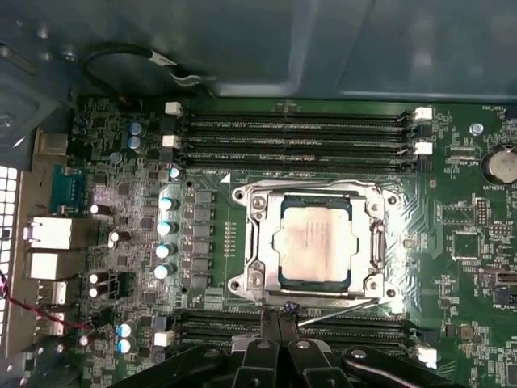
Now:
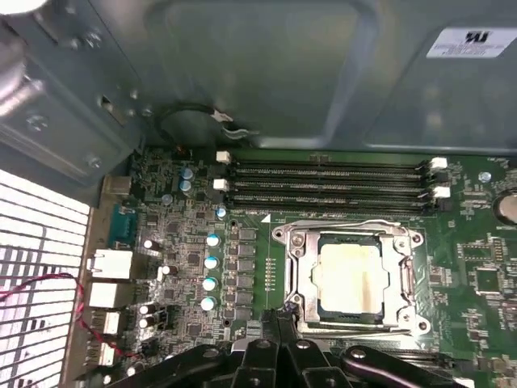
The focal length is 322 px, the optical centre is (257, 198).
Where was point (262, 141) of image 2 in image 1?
[220, 89]
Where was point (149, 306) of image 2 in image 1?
[99, 275]
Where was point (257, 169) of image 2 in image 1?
[216, 122]
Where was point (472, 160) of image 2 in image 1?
[464, 109]
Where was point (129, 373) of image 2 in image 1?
[82, 342]
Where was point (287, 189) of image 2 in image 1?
[249, 145]
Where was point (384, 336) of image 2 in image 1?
[348, 304]
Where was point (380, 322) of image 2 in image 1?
[345, 290]
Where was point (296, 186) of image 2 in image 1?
[259, 141]
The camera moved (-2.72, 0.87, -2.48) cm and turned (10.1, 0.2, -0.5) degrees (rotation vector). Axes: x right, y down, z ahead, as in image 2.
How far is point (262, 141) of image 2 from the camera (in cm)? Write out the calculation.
Match in image 1: (220, 89)
Lens distortion: small
With the camera's turn undone = (220, 89) rotated by (-10.1, -0.2, 0.5) degrees = (221, 149)
Disparity in x = 221 - 262 = -41 px
Pixels from centre = 221 - 257 = -36 px
Depth = (focal length * move right - pixels from centre * move ahead) / disparity = (322 * (-2.72) - (-36) * (-2.48)) / (-41) = (-875.84 - 89.28) / (-41) = -965.12 / (-41) = 23.5 cm
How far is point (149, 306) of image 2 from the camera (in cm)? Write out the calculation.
Match in image 1: (99, 275)
Lens distortion: small
With the camera's turn undone = (99, 275) rotated by (-10.1, -0.2, 0.5) degrees = (87, 337)
Disparity in x = 87 - 149 = -62 px
Pixels from centre = 87 - 257 = -170 px
Depth = (focal length * move right - pixels from centre * move ahead) / disparity = (322 * (-2.72) - (-170) * (-2.48)) / (-62) = (-875.84 - 421.6) / (-62) = -1297.44 / (-62) = 20.9 cm
